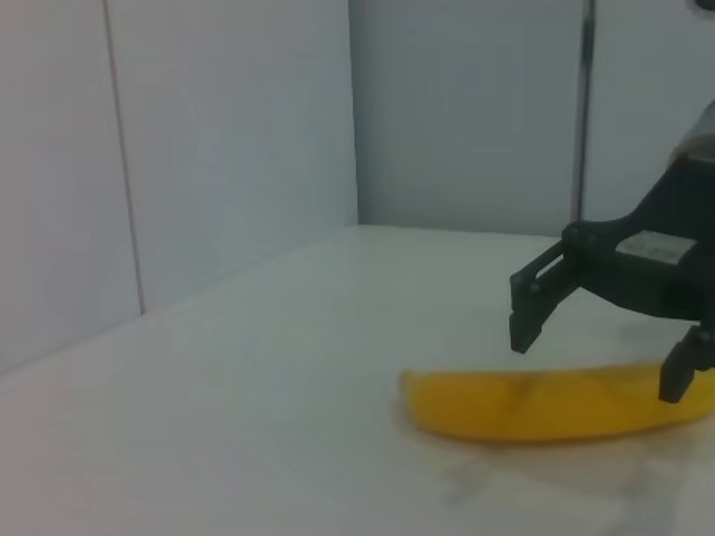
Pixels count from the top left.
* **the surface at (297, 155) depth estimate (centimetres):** 93.1
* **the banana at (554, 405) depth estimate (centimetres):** 50.2
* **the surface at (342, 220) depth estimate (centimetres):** 103.3
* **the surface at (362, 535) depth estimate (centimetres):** 41.5
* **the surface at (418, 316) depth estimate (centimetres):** 71.5
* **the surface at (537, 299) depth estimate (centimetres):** 45.6
